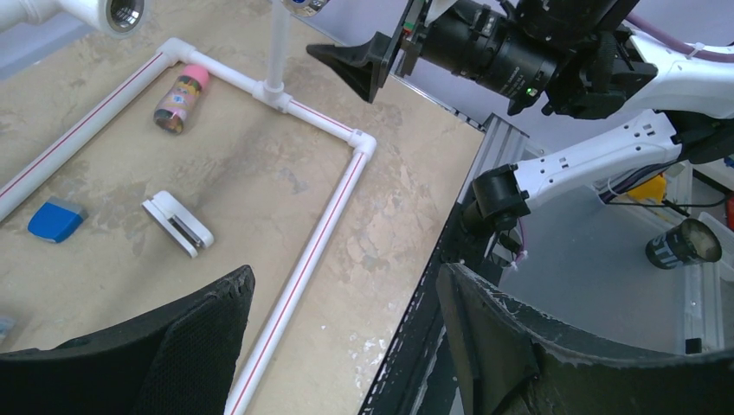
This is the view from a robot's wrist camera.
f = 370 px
Let me know the depth of the spot at <125, 197>.
Options: 1.00 meters | 0.53 meters
=> 0.53 meters
Depth ordering question: the spot at <165, 40> in front of the spot at <417, 378> relative to the camera?
Options: Yes | No
=> No
Depth to the spot at <277, 98>, please.
Options: 0.64 meters | 1.38 meters | 2.97 meters
=> 0.64 meters
Compute the depth of the spot at <238, 124> in camera coordinates.
Options: 0.32 meters | 0.63 meters
=> 0.63 meters
How far is the spot at <105, 119> from where the picture was taken?
Options: 1.10 meters | 0.56 meters | 2.17 meters | 4.27 meters
=> 0.56 meters
How far into the scene is the spot at <406, 175>, counting from the camera?
Options: 0.69 meters | 2.11 meters | 0.39 meters | 1.21 meters
=> 0.69 meters
